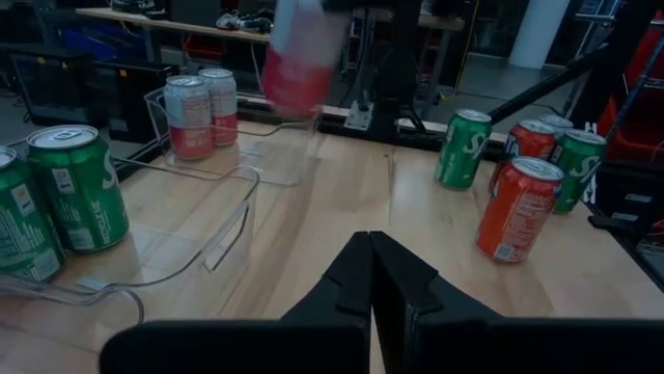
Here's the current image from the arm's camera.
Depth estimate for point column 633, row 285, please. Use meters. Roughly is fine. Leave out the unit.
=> 0.41
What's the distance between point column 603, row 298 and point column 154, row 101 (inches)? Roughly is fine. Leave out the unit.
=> 25
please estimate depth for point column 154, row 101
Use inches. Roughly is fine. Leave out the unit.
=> 20
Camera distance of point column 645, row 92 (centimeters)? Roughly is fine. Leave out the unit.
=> 131
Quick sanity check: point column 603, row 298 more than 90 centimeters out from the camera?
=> No
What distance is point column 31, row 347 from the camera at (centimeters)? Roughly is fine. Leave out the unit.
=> 27
